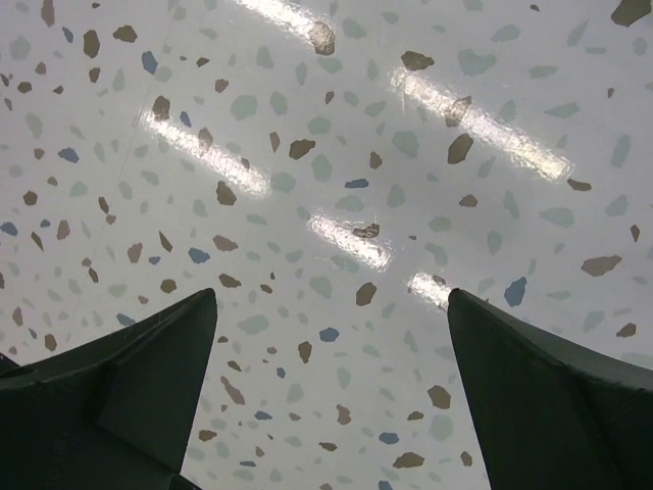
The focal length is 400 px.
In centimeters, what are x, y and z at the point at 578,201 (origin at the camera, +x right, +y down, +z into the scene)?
(15.1, -3.1, 24.7)

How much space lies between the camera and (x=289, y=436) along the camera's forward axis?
0.348 metres

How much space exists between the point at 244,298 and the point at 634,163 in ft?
0.915

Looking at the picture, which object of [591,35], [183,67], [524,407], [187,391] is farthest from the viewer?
[183,67]

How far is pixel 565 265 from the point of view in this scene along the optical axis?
259mm

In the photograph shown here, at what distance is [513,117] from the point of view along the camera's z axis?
0.798 feet

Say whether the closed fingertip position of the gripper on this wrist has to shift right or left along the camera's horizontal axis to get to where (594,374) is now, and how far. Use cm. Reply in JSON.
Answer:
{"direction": "right", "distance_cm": 4.9}

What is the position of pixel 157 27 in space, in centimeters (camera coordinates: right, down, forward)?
(-12.4, -15.7, 27.9)

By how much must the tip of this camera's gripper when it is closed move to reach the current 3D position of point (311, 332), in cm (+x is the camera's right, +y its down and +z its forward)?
(-1.7, 4.5, 16.6)

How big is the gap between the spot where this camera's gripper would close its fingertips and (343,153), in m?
0.150

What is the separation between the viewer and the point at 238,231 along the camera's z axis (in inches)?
12.06

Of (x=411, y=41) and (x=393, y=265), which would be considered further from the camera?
(x=393, y=265)

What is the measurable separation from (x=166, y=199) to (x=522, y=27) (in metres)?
0.270

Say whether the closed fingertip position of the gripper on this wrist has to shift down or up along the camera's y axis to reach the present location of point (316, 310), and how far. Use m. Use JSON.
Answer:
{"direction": "down", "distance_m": 0.028}

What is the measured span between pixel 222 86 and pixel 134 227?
0.137 metres

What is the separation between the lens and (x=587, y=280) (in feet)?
0.847

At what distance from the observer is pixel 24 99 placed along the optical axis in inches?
12.55

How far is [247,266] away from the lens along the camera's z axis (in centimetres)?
31.3

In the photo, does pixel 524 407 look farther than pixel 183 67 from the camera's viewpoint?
No

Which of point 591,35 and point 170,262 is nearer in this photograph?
point 591,35

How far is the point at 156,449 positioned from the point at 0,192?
1.203 feet

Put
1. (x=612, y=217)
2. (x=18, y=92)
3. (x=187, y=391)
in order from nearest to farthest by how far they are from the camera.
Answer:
(x=187, y=391) < (x=612, y=217) < (x=18, y=92)

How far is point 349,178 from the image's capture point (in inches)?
10.87

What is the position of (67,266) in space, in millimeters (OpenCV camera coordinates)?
(-238, 14, 355)

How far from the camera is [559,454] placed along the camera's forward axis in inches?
3.00

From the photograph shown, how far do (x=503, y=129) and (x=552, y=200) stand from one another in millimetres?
55

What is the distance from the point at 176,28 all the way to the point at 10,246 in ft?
0.839
